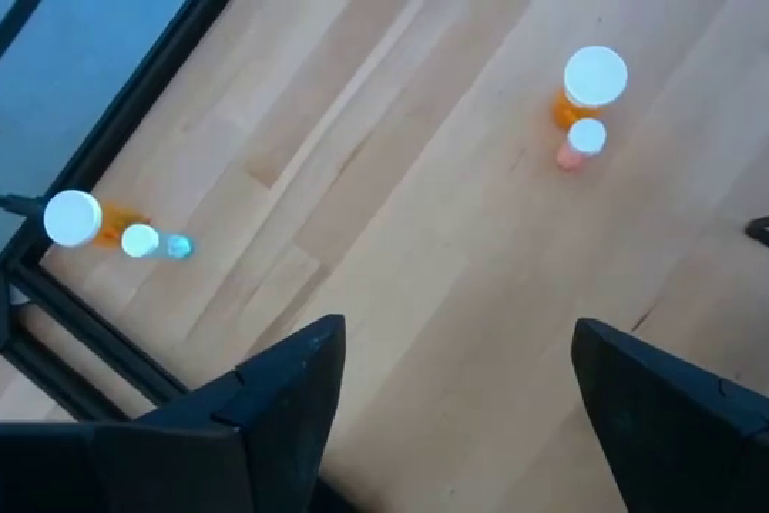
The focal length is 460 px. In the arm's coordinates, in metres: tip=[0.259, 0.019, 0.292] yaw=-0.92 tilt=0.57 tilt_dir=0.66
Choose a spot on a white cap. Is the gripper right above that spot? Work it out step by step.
White cap: pixel (74, 207)
Going straight down, the gripper lands at: (435, 358)
Offset right in the picture ≈ -0.296 m
Offset up in the picture ≈ 0.122 m
Picture right, in the arm's axes = (cos(yaw), sin(yaw)) = (cos(-0.92), sin(-0.92)) = (0.606, -0.796)
Picture up, in the arm's axes = (-sin(yaw), cos(yaw)) = (0.796, 0.606)
Move = offset right * picture right + offset up * picture up = -0.296 * (0.606, -0.796) + 0.122 * (0.796, 0.606) = (-0.082, 0.310) m
New position = tip + move = (0.259, 0.019) + (-0.082, 0.310) = (0.177, 0.329) m
Distance to move = sqrt((-0.082)^2 + 0.310^2) = 0.321 m
Lined up (within 0.02 m)? 0.321 >= 0.02, so no
